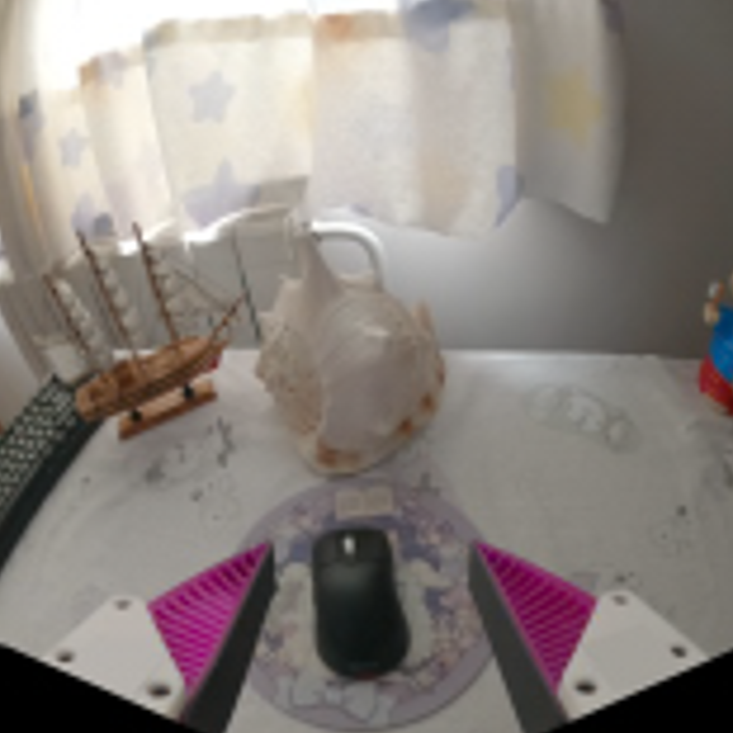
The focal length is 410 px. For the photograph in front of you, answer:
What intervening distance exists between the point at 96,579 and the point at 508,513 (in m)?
0.391

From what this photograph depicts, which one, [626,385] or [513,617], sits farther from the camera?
[626,385]

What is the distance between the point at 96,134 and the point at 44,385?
40.4 cm

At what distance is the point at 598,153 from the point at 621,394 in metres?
0.325

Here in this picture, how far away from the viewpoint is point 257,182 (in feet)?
2.030

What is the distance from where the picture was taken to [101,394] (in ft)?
1.225

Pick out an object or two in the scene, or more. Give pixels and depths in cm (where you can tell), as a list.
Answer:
- black keyboard (16, 479)
- clear glass jug (333, 361)
- black computer mouse (357, 598): 24.9 cm
- model sailing ship (153, 380): 39.6 cm

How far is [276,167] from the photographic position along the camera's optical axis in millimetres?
608

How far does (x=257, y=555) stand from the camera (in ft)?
0.437

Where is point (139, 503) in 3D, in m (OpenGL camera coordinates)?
(-0.230, -0.134, -0.355)

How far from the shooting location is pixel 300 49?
0.465 m

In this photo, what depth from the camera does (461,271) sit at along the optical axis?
2.304 ft

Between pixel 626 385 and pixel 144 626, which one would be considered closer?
pixel 144 626

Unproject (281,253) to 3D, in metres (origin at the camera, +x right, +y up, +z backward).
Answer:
(-0.129, 0.173, -0.602)

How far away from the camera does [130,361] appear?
1.271 ft

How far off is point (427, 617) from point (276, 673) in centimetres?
12.4

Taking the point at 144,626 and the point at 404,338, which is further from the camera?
the point at 404,338

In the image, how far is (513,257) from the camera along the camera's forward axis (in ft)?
2.194
